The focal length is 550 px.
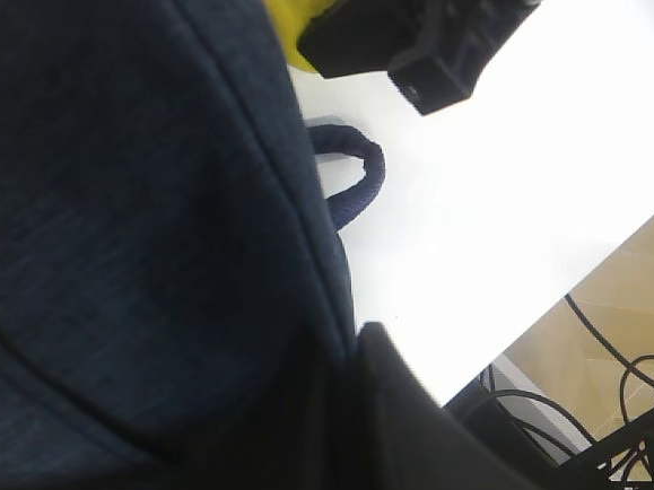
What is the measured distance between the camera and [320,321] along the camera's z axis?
4.15 inches

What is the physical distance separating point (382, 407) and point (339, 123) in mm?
232

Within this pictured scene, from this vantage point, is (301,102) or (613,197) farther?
(613,197)

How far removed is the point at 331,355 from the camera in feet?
0.335

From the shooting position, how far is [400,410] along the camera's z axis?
84 millimetres

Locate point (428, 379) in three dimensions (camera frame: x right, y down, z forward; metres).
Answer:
(0.063, 0.083, 0.349)

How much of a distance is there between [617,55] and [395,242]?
0.669 ft

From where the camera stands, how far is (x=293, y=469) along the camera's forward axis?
7.0 cm

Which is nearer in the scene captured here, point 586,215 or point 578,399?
point 586,215

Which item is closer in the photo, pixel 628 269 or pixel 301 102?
pixel 301 102

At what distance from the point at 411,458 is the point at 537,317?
33.1cm

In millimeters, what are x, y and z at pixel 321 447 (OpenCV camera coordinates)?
(-1, 27, 76)

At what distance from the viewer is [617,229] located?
395 mm

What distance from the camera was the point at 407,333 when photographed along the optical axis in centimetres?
33.8

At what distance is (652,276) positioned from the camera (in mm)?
1481

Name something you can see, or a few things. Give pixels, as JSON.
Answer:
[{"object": "fabric", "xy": [142, 222]}]

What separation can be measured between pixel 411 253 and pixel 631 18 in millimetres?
224

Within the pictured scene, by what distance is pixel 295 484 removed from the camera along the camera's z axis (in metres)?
0.066
